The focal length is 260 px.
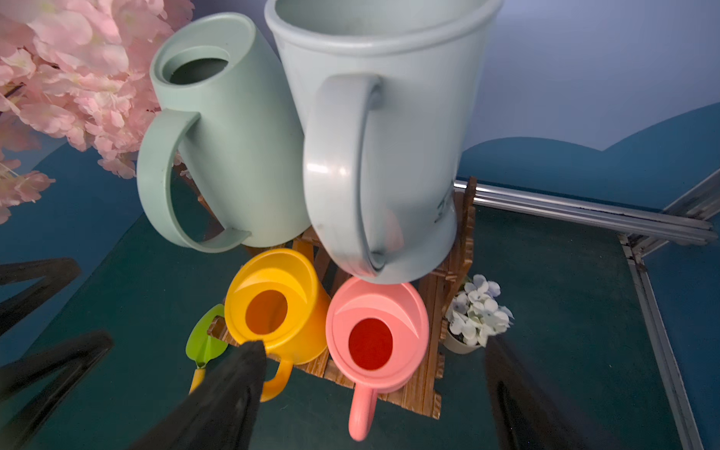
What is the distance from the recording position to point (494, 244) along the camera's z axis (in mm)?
566

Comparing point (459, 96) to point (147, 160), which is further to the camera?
point (147, 160)

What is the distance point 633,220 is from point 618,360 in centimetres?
23.6

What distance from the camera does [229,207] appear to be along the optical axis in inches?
9.32

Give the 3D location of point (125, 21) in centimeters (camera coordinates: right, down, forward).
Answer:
(-17.0, -13.7, 18.2)

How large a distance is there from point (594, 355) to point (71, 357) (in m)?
0.650

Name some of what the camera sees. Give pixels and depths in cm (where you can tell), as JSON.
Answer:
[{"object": "pink can", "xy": [376, 336], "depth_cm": 24.6}, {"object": "blue-grey can", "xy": [376, 146]}]

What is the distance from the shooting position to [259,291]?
275 mm

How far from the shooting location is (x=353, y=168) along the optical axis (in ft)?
0.287

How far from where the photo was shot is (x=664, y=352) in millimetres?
437

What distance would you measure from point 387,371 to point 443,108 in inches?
7.89

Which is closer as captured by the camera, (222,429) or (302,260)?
(222,429)

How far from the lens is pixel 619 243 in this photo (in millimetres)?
541

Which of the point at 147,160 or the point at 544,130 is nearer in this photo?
the point at 147,160

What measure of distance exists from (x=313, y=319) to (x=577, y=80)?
453 millimetres

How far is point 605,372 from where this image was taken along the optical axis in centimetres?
43.0

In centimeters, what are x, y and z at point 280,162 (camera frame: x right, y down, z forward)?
(-6.9, -5.1, 22.3)

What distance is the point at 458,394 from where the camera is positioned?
1.427 feet
